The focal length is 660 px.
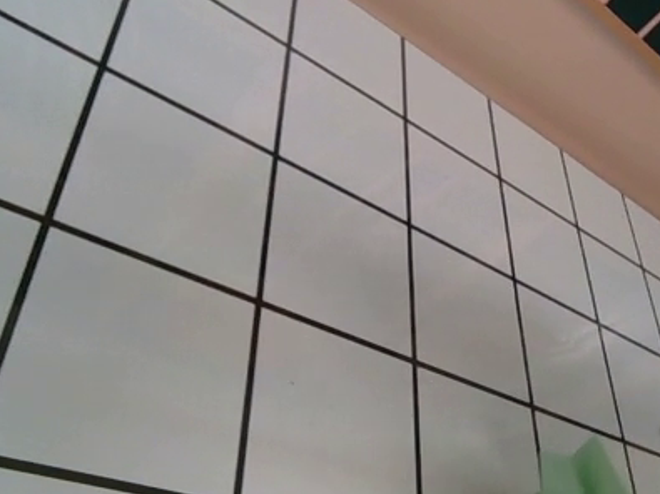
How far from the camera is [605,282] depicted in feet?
1.83

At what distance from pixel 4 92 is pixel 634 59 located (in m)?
0.52

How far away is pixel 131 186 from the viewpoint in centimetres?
31.6

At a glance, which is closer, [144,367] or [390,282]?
[144,367]

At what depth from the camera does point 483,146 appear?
543 millimetres

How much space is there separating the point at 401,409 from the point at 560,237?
0.902ft

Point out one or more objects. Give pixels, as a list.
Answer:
- plane [577,484]

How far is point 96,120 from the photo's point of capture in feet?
1.06

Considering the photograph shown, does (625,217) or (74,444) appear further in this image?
(625,217)

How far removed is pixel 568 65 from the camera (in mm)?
600

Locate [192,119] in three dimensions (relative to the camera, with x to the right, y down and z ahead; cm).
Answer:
(-7.2, -6.7, 36.1)

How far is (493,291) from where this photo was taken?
17.63 inches

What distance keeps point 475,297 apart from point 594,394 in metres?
0.12

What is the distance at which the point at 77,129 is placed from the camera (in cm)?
31.4

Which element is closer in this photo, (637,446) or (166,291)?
(166,291)

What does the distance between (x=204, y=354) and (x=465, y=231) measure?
23.7cm

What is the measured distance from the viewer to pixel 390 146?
0.46 meters

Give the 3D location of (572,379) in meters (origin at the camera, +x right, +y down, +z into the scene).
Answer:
(0.172, 0.094, 0.453)
